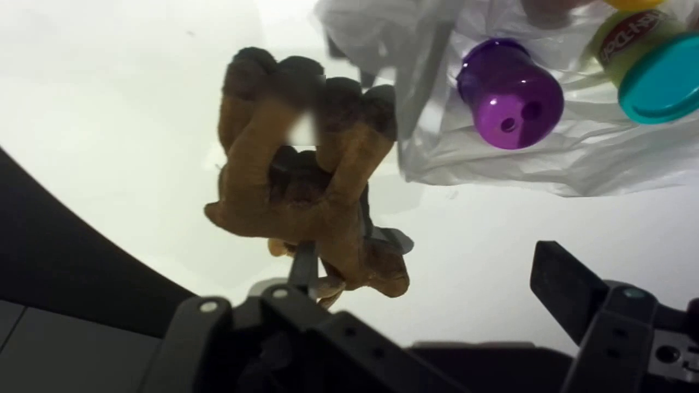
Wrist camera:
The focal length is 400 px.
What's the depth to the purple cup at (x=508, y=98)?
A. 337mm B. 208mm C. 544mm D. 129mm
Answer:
B. 208mm
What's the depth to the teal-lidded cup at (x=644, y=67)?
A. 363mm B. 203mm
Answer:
B. 203mm
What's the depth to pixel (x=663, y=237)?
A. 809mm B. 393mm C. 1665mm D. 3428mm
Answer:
B. 393mm
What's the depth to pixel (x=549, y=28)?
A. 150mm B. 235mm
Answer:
B. 235mm
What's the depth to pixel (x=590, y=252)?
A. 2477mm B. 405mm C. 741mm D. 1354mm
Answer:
B. 405mm
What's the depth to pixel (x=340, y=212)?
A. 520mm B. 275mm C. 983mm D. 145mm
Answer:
B. 275mm
